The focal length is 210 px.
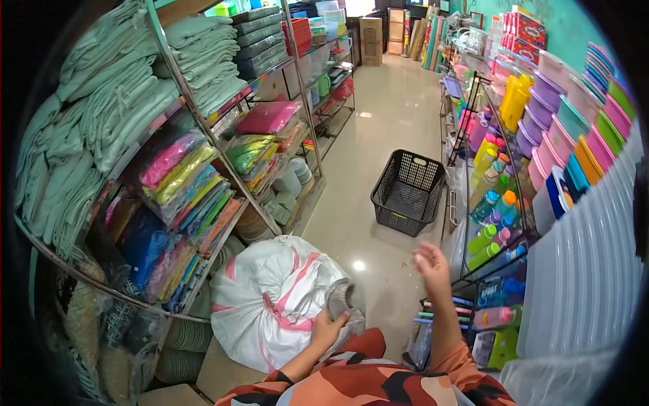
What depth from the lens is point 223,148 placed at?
886mm

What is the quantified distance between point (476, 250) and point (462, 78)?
141.9 centimetres

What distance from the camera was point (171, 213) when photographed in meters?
0.490

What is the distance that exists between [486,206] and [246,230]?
4.306 feet

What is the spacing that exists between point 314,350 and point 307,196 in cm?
128.5

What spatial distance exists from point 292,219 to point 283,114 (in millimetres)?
776

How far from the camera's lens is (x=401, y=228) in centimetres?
138.3

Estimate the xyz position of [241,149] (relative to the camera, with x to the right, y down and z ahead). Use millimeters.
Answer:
(-398, -260, 819)

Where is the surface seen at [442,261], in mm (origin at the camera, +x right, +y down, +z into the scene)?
(215, 102, 359)

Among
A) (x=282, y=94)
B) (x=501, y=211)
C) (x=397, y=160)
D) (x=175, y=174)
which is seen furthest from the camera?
(x=397, y=160)

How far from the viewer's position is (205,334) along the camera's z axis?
0.904 m

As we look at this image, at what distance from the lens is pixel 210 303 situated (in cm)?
87.3

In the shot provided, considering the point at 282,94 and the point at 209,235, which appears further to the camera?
the point at 282,94

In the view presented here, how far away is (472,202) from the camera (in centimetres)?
84.0

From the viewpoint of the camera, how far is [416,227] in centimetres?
128.8

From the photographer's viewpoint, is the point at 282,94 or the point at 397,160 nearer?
the point at 282,94

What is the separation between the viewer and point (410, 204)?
1574mm

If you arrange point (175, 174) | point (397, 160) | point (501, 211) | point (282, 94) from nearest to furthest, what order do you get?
1. point (175, 174)
2. point (501, 211)
3. point (282, 94)
4. point (397, 160)

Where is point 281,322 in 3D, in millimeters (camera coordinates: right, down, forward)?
(-185, 410, 654)

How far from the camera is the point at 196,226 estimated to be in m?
0.607

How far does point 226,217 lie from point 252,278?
274 millimetres

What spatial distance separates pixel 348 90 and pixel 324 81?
1.449 feet
